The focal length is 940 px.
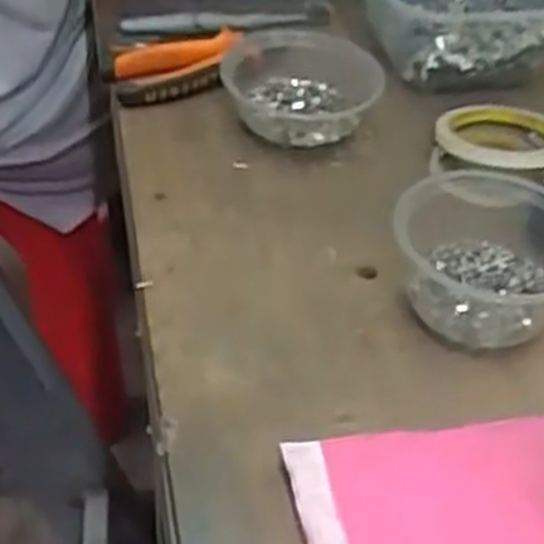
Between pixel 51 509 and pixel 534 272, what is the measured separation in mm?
738

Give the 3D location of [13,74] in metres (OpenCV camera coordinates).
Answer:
(-0.261, -0.199, 0.974)

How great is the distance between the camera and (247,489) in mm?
464

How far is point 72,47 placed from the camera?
99.0cm

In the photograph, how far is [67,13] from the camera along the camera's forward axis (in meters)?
0.944

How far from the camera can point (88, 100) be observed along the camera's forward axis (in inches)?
40.09

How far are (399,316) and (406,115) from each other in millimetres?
231

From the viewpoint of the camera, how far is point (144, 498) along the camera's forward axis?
1174 millimetres

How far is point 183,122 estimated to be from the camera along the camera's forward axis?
69.9cm

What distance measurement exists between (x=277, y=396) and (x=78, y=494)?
2.119ft

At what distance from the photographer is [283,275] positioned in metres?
0.562

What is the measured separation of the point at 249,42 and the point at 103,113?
324 millimetres

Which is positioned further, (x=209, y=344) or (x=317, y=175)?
(x=317, y=175)

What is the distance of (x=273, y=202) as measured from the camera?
617 millimetres

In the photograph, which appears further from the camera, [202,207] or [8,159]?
[8,159]

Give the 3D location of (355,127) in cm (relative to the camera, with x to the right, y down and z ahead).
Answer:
(6.0, -10.3, 67.8)

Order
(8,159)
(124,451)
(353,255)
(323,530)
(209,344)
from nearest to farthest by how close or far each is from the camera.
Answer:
(323,530) < (209,344) < (353,255) < (8,159) < (124,451)

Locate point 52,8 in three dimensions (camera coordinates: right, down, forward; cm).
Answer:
(-21.1, -25.3, 92.6)

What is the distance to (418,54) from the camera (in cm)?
72.5

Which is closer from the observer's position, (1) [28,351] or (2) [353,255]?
(2) [353,255]

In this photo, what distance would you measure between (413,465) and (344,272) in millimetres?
157

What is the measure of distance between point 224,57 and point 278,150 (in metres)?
0.101

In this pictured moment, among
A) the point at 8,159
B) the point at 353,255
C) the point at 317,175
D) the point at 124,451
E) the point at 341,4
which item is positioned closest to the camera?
the point at 353,255
